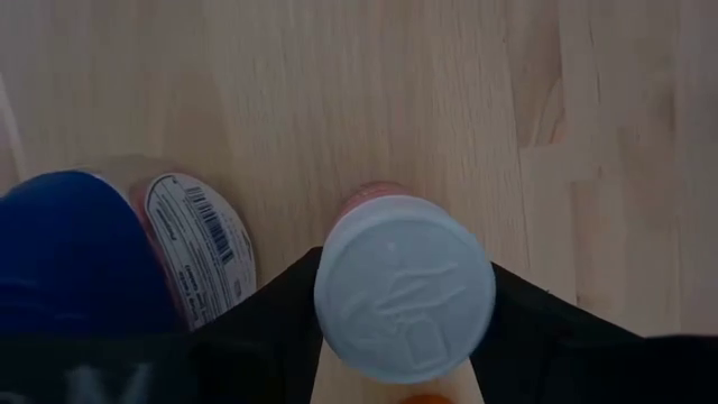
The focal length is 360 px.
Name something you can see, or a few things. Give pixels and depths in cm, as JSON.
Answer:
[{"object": "white-capped pink medicine bottle", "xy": [403, 285], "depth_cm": 7.4}]

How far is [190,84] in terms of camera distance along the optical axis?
13.7cm

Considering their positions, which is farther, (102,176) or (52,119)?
(52,119)

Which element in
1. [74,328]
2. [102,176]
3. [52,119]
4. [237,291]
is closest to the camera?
[74,328]

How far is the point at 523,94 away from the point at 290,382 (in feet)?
0.959

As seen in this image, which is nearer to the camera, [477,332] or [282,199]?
[477,332]

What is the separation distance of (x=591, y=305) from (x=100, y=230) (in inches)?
14.28

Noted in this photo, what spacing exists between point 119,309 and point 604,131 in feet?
1.136

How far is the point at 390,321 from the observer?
0.075 meters

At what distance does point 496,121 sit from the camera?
0.475 ft

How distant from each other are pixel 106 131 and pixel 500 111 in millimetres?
153

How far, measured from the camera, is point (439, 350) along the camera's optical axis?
7.6cm

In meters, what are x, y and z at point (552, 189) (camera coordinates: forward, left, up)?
(0.301, -0.159, 0.014)

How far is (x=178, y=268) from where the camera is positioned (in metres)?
0.084

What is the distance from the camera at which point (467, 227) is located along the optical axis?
0.491ft

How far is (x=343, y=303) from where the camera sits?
0.075 metres

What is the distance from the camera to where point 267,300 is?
0.235ft

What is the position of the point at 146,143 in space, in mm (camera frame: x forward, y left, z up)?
(138, 82, 24)
